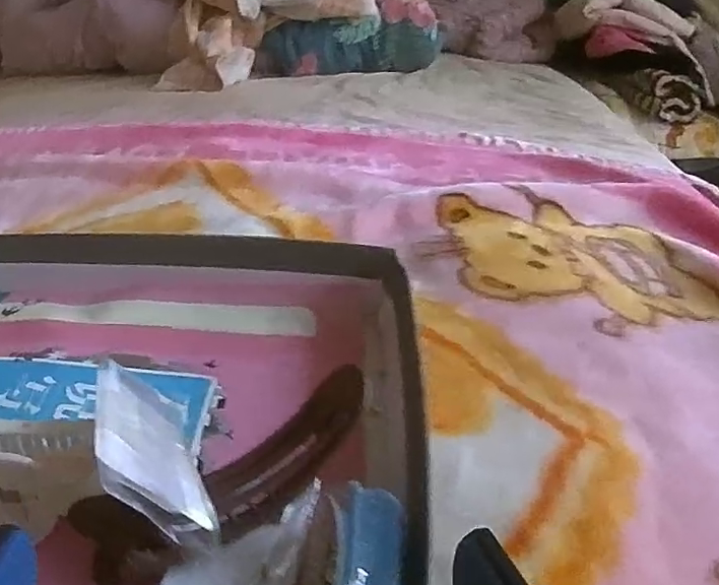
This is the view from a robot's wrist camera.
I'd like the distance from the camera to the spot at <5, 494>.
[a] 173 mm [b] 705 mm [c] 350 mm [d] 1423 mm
a
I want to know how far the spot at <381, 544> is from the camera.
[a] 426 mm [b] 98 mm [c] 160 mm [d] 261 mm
c
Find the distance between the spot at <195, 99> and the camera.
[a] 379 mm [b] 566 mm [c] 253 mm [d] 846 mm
d
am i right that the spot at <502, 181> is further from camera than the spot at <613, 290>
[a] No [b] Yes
b
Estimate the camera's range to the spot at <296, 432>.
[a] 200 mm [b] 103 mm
a
